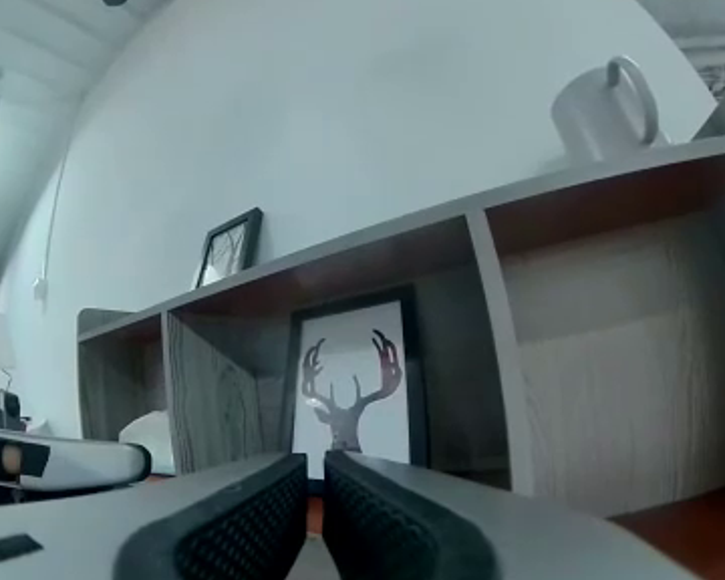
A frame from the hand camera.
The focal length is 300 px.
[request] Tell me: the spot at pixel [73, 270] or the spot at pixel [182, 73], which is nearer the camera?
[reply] spot at pixel [182, 73]
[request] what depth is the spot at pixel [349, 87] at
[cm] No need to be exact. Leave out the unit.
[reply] 40
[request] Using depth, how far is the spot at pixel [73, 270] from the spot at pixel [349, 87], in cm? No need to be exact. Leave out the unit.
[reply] 107
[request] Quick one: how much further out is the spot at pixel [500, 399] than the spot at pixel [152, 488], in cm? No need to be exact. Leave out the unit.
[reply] 21
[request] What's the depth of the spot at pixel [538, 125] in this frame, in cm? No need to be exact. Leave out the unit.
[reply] 29
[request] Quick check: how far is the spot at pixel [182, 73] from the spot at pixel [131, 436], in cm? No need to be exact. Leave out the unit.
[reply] 88
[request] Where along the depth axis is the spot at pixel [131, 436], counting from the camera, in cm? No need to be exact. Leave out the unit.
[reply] 33
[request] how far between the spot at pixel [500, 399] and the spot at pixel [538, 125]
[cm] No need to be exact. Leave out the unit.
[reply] 29
